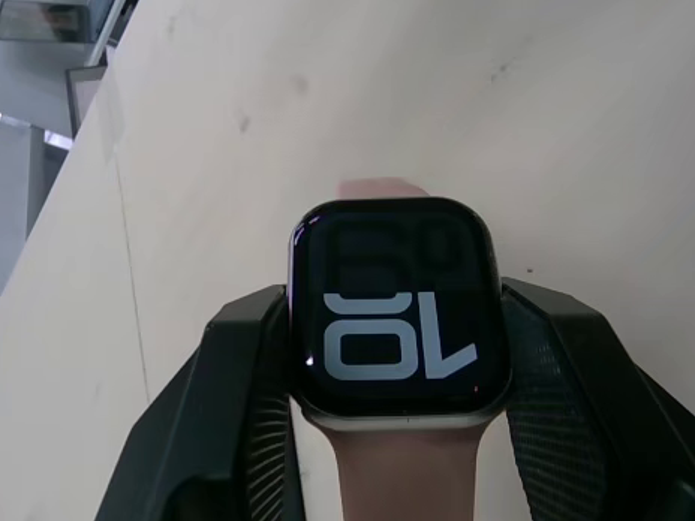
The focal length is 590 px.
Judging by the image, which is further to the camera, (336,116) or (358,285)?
(336,116)

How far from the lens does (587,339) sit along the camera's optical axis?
0.073 meters

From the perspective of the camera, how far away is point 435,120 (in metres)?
0.205

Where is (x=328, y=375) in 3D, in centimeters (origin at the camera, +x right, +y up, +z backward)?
(-0.3, -1.6, -8.2)

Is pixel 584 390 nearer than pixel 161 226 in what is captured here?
Yes

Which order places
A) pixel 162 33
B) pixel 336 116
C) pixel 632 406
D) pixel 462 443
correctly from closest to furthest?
1. pixel 632 406
2. pixel 462 443
3. pixel 336 116
4. pixel 162 33

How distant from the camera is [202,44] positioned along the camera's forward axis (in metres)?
0.426

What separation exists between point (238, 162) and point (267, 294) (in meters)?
0.243

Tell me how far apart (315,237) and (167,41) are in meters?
0.476

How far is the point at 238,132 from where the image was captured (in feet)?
1.096

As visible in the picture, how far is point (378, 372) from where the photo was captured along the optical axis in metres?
0.082

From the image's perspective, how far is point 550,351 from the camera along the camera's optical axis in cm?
7.2

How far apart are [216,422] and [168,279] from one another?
0.320 meters

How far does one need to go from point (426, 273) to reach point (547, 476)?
3.2 centimetres

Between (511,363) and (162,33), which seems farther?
(162,33)

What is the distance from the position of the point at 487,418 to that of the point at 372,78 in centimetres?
18.7

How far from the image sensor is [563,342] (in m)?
0.073

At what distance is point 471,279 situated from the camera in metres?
0.089

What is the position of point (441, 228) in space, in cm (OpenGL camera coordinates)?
(1.5, 0.5, -9.3)

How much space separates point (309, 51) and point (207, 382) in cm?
25.2

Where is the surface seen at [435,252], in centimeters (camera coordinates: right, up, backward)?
(1.3, 0.1, -9.1)

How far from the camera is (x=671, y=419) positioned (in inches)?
2.44

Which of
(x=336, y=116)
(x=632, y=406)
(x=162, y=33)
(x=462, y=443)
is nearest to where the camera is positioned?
(x=632, y=406)
